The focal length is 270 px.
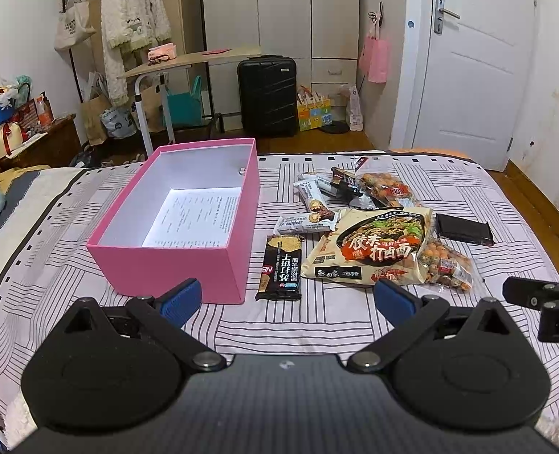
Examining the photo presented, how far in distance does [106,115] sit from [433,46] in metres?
1.946

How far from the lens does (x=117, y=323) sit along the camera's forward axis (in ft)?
0.266

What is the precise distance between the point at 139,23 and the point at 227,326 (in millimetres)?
1606

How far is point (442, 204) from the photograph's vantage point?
473 mm

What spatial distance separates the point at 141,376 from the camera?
4.8 cm

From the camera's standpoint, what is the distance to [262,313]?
1.088 feet

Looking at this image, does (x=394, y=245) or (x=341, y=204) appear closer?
(x=394, y=245)

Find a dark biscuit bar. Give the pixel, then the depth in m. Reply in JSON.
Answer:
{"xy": [282, 267], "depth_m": 0.370}

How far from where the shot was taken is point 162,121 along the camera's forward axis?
1.441 m

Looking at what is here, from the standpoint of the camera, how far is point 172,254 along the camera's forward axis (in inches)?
11.18

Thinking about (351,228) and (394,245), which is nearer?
(394,245)

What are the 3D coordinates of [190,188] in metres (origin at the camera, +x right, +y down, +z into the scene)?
(-0.191, -0.082, 0.553)

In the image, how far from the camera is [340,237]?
1.208 feet

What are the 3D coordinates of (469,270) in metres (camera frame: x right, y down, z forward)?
(0.286, 0.069, 0.333)

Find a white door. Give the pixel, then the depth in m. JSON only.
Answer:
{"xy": [474, 77], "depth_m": 1.044}

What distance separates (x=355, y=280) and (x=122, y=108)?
1750mm

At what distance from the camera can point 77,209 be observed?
0.526m

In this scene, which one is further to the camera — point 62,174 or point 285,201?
point 62,174

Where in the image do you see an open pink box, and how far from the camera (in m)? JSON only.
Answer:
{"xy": [166, 264], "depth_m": 0.295}

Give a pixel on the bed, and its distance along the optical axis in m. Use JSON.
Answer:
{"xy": [318, 327], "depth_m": 0.310}

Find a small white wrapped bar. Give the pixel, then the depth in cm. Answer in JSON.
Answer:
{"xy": [304, 224], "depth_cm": 41.4}

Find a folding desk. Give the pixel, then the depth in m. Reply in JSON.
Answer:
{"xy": [187, 62], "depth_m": 0.840}

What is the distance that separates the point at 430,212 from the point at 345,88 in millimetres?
1686
